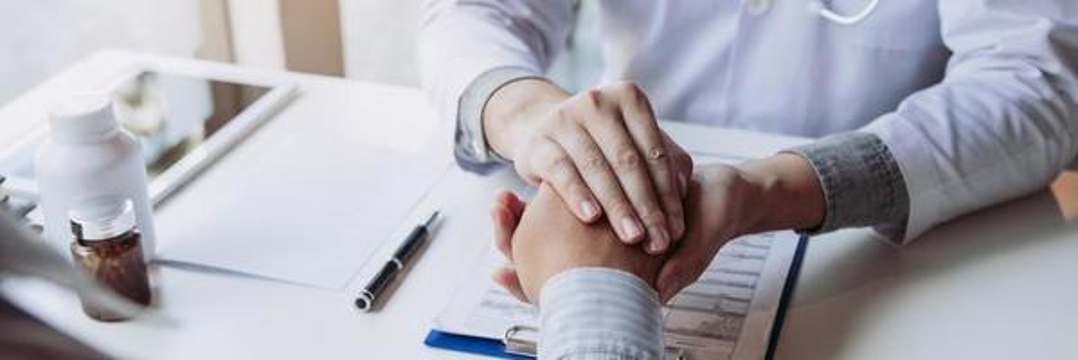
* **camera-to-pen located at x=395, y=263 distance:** 4.3 ft
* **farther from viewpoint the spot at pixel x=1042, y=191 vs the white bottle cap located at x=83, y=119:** the spot at pixel x=1042, y=191
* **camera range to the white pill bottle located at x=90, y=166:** 4.1 ft
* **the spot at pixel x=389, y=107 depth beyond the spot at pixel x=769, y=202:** 0.9 ft
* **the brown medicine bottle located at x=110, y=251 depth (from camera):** 4.0 ft
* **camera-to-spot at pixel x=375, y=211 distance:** 4.6 ft
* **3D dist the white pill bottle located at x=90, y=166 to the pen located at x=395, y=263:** 0.7 ft
